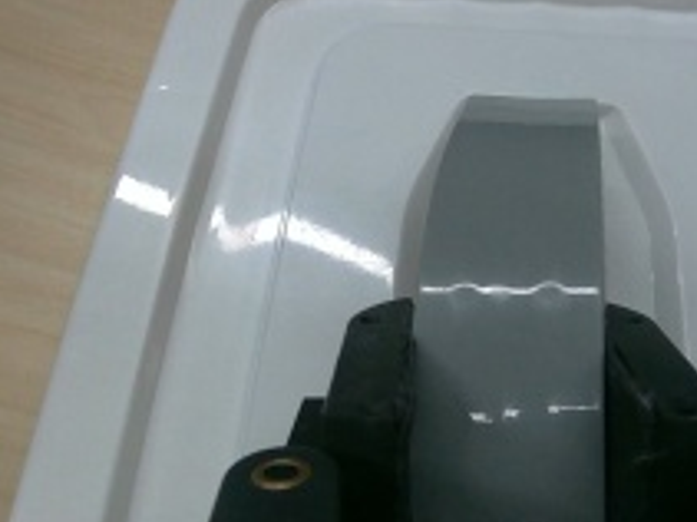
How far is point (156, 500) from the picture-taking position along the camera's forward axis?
121 millimetres

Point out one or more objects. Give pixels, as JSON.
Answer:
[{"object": "raised grey handle strip", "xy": [510, 246]}]

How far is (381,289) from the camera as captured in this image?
0.468 feet

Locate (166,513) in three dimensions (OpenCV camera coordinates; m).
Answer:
(-0.029, 0.041, 0.118)

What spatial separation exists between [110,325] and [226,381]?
0.076 ft

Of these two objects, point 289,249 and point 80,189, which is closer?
point 289,249

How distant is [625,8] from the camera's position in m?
0.180

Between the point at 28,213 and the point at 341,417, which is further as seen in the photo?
the point at 28,213

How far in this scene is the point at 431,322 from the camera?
86 mm

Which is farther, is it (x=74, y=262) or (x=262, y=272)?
(x=74, y=262)

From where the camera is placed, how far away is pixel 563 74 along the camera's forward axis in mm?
171

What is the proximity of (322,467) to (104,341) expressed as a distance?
7.5 cm

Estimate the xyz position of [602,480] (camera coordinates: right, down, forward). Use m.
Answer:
(0.028, 0.024, 0.076)

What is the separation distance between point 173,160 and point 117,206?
0.62 inches

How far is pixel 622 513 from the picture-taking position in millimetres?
74

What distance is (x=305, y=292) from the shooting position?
0.472 feet

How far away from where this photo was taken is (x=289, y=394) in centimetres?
12.8

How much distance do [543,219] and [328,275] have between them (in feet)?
0.204
